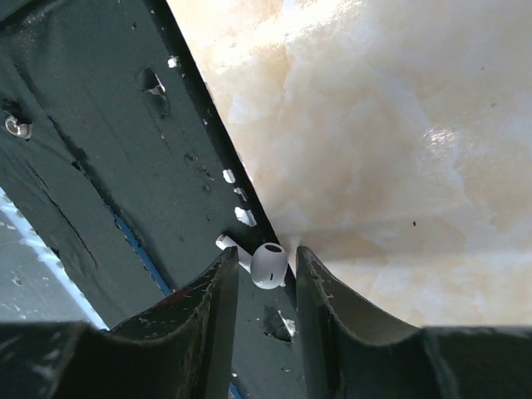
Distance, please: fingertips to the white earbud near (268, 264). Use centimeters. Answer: About 0.5 cm from the white earbud near (268, 264).
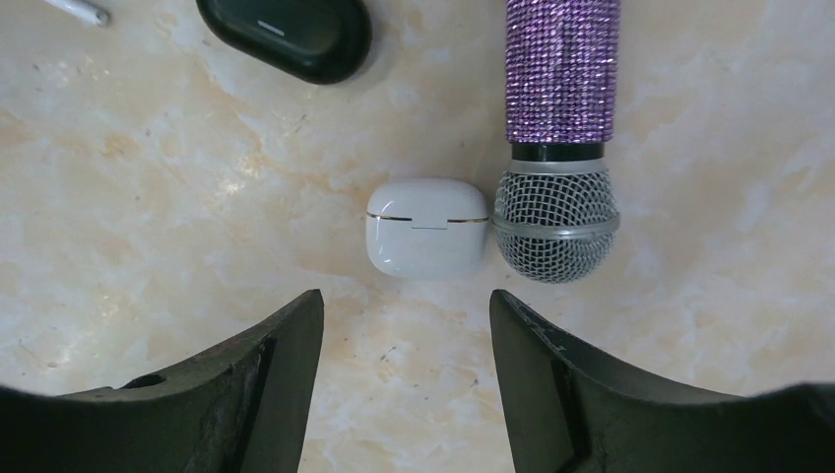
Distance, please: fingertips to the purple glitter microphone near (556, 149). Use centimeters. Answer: About 7.6 cm from the purple glitter microphone near (556, 149).
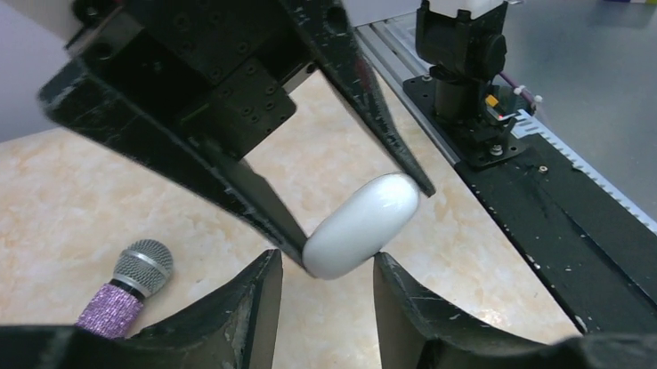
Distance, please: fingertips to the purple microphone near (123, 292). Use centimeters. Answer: About 26.6 cm from the purple microphone near (123, 292).
